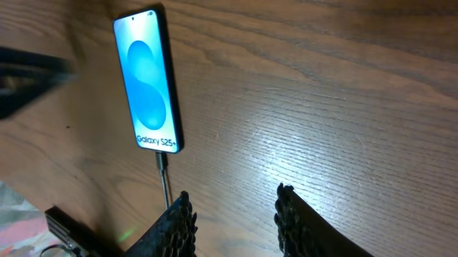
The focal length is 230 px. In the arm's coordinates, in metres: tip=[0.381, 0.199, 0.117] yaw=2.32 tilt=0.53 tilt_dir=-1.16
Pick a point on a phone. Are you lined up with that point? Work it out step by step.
Phone: at (140, 25)
Where the gripper would land: (298, 135)
Gap right in the picture ~ -0.169 m
Gap up in the picture ~ 0.100 m
Picture right, in the arm's axes = (cos(yaw), sin(yaw)) = (cos(2.32), sin(2.32)) = (-0.681, 0.732)
Picture up, in the arm's axes = (-sin(yaw), cos(yaw)) = (-0.732, -0.681)
Move = gap right * picture right + gap up * picture up = -0.169 * (-0.681, 0.732) + 0.100 * (-0.732, -0.681) = (0.042, -0.192) m
Target = tip + move = (0.381, 0.199) + (0.042, -0.192) = (0.423, 0.007) m
Length of the move = sqrt(0.042**2 + (-0.192)**2) = 0.197 m
Lined up (within 0.02 m)? 0.197 >= 0.02, so no
